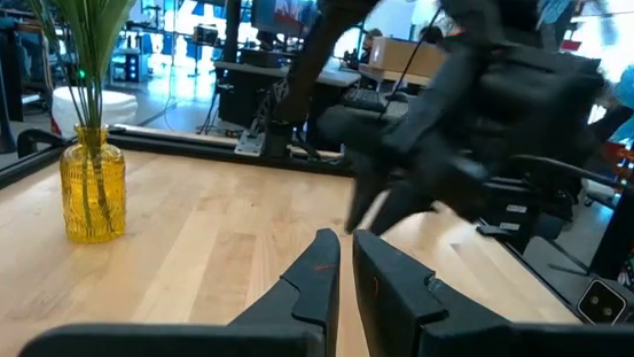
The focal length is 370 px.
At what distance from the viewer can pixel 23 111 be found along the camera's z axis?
372.5 centimetres

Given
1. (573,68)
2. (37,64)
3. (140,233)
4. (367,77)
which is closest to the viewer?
(573,68)

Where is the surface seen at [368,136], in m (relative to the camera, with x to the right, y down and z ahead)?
(0.043, -0.035, 0.311)

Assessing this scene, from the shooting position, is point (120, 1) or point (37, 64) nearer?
point (120, 1)

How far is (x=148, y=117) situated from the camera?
12.874 ft

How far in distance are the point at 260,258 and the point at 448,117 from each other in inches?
10.10

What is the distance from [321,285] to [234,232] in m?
0.429

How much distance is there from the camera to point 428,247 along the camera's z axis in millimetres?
532

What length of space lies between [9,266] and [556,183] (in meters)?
0.991

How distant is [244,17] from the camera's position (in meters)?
1.264

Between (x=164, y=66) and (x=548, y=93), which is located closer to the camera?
(x=548, y=93)

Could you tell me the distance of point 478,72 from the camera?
313 millimetres

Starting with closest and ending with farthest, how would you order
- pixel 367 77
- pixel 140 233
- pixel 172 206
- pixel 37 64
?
1. pixel 140 233
2. pixel 172 206
3. pixel 367 77
4. pixel 37 64

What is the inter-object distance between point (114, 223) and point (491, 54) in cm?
42.1

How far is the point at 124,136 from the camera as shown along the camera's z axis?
760mm

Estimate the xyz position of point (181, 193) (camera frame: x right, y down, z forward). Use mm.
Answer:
(-210, 23, 571)

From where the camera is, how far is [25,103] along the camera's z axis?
149.32 inches

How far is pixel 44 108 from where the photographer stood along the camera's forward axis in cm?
394.9

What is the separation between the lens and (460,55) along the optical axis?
0.328 meters

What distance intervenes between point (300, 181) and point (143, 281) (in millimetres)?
385

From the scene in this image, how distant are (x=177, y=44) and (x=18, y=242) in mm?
4624

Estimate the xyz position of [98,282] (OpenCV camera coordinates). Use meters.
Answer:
(-0.211, 0.100, 0.348)

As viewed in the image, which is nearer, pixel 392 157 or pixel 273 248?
pixel 392 157
